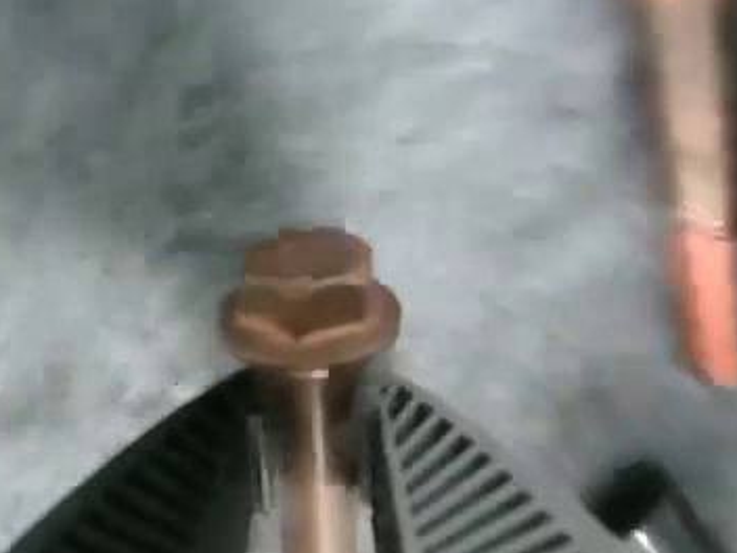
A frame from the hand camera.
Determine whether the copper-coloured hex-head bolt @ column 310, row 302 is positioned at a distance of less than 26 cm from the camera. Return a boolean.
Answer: True
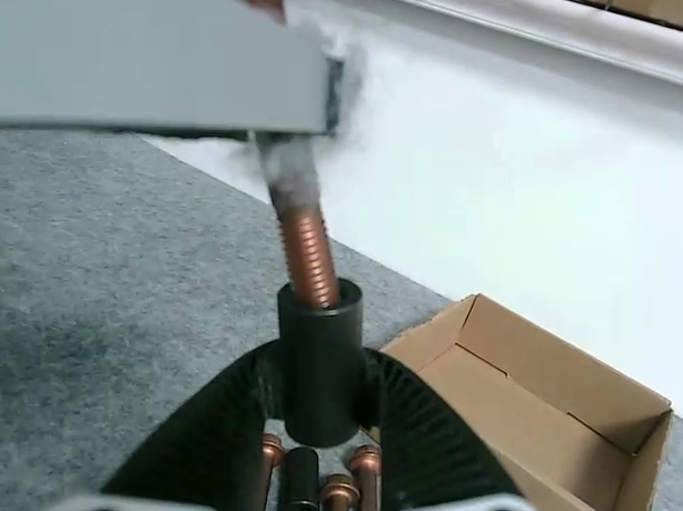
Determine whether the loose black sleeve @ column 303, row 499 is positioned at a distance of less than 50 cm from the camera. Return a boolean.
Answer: True
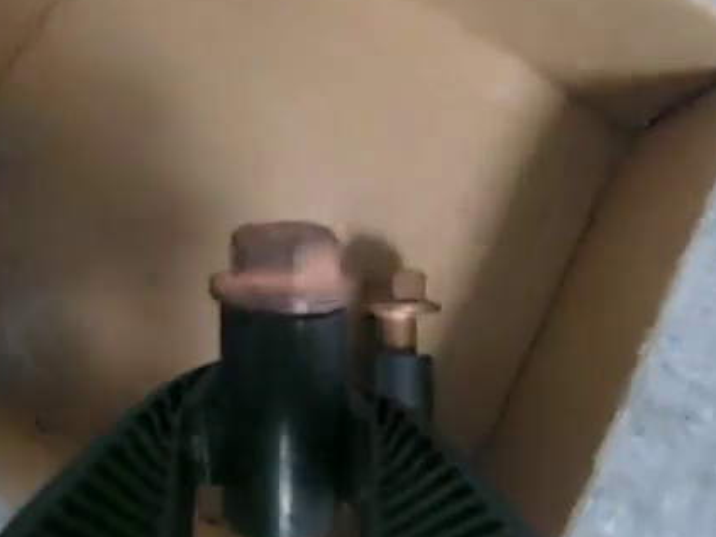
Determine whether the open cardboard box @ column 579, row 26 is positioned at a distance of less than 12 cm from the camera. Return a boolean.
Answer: False
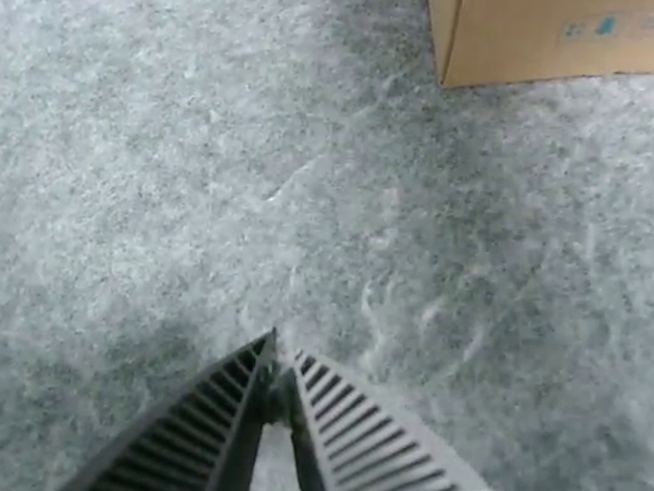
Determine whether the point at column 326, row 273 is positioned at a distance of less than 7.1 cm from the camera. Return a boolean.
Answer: False
